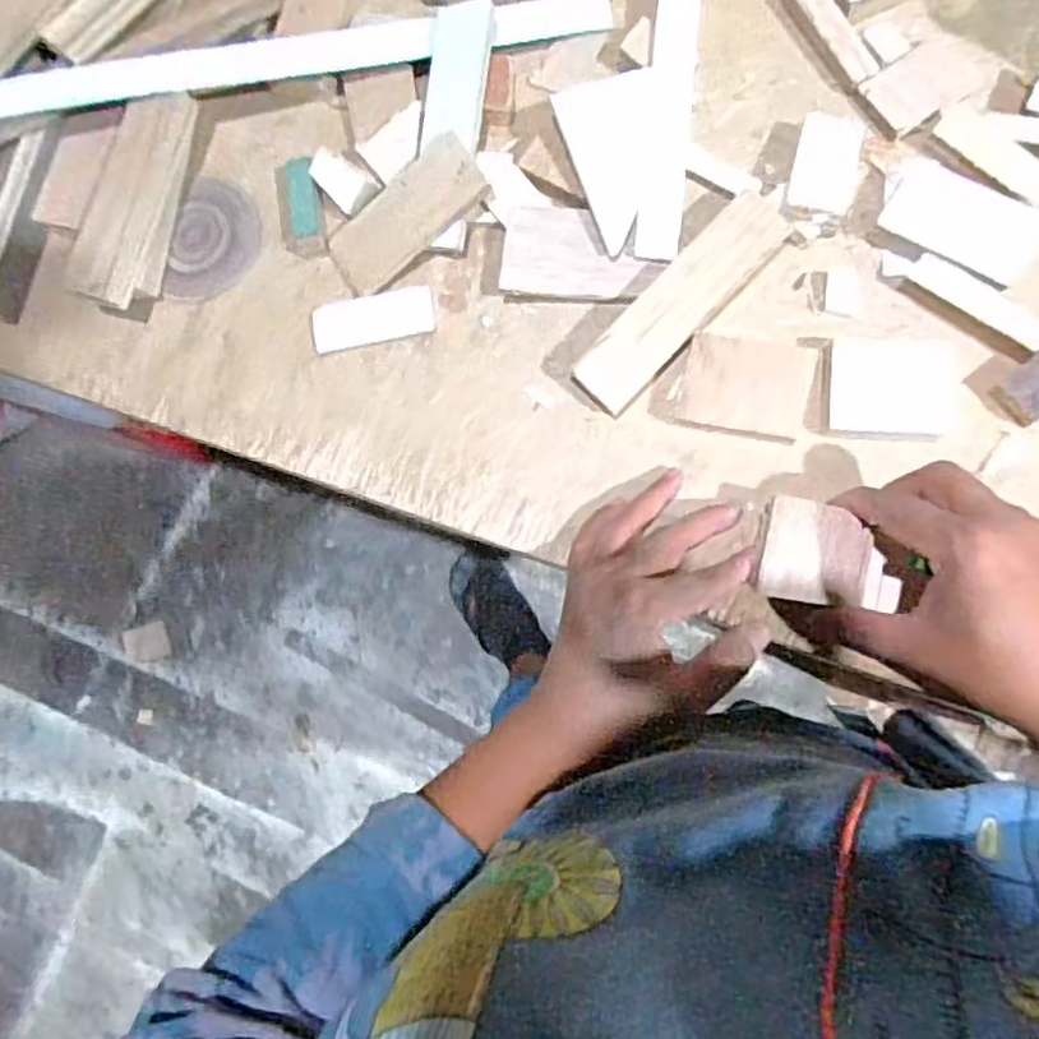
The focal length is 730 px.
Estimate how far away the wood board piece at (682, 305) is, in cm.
41.3
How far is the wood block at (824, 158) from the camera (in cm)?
42.4
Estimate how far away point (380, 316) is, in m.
0.454
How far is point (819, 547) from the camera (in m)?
0.370
